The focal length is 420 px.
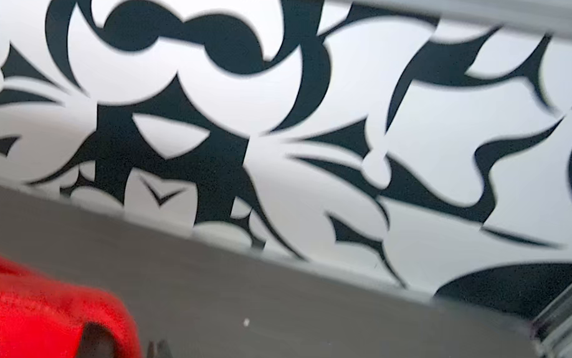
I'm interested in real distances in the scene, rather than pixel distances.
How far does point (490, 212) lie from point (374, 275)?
0.18 meters

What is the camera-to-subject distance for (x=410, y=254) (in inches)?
28.65

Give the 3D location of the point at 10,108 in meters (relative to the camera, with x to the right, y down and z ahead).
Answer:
(-0.431, -0.100, 0.570)

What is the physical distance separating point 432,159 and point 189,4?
0.37 m

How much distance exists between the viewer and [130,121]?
58.9 cm

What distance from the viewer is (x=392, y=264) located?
74.3 cm

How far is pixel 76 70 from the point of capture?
1.758ft

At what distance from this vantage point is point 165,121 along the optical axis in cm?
59.1

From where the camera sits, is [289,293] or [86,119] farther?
[289,293]

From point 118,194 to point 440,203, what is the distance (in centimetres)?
47.6

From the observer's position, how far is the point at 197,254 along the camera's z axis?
651 millimetres

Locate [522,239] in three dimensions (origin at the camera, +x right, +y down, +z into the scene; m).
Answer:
(0.298, 0.067, 0.702)

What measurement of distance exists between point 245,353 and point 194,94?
32.3 cm

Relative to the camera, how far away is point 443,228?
697 millimetres

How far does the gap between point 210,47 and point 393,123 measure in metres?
0.25

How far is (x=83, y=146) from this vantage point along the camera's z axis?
61.6 centimetres

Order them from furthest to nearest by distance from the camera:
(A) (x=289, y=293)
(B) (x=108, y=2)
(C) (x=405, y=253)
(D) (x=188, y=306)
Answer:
(C) (x=405, y=253)
(A) (x=289, y=293)
(D) (x=188, y=306)
(B) (x=108, y=2)

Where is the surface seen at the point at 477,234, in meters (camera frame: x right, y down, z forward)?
(0.246, 0.064, 0.701)

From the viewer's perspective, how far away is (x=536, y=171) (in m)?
0.63

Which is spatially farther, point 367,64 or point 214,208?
point 214,208

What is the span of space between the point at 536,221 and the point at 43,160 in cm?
71.6

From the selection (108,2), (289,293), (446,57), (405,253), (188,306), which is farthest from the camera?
(405,253)

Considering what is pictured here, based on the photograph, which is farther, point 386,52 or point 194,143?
point 194,143
